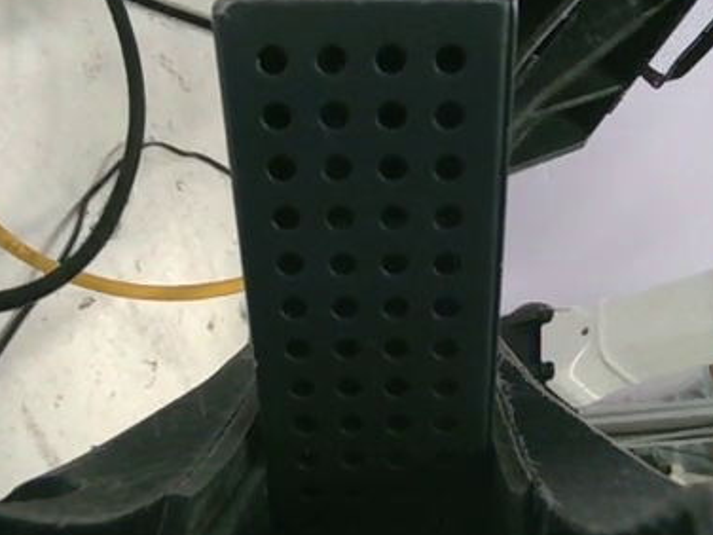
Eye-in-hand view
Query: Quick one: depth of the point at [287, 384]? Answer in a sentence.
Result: It's about 3.5in away.
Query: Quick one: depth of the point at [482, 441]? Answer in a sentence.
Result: It's about 3.6in away.
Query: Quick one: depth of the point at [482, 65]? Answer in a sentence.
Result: It's about 2.8in away.
